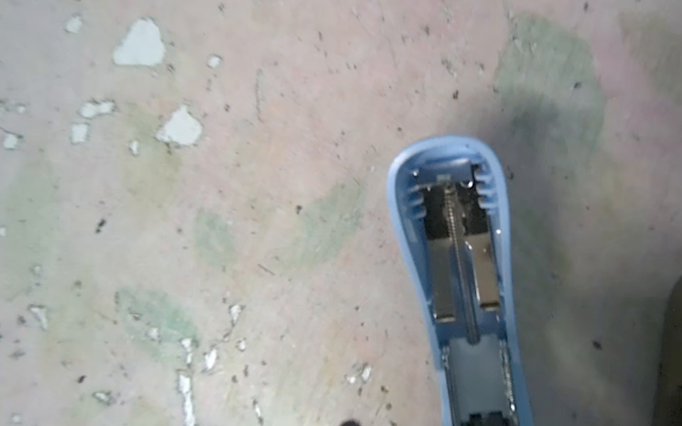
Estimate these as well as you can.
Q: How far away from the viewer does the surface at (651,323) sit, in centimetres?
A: About 12.2 cm.
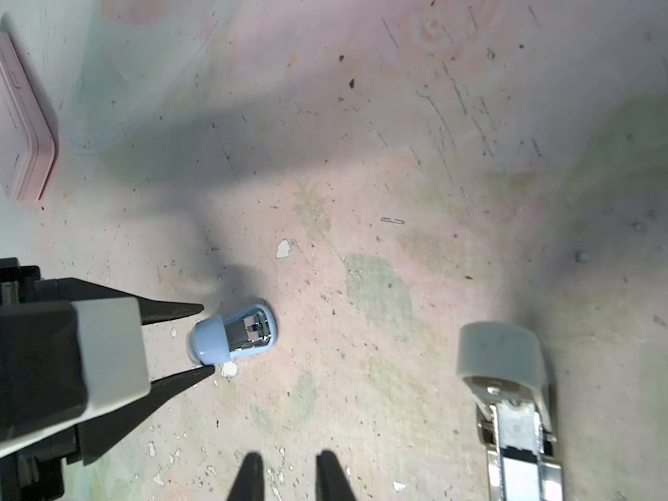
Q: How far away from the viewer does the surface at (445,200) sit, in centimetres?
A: About 18.8 cm.
